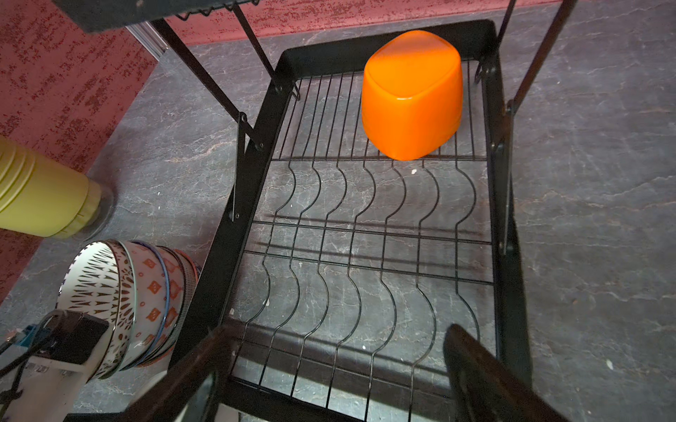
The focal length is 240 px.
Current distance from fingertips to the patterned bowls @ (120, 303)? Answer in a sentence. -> I estimate 20.0 cm.
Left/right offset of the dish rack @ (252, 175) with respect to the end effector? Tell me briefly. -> Just about 10.1 cm to the left.
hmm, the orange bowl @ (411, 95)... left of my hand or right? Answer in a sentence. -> The answer is right.
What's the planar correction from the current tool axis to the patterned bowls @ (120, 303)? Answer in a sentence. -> It's 17.1 cm to the left and 6.6 cm down.
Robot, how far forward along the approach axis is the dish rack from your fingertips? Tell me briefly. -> Close to 22.8 cm.
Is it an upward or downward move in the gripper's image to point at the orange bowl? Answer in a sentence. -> Move up in the image.
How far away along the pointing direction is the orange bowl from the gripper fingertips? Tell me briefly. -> Around 18.2 cm forward.
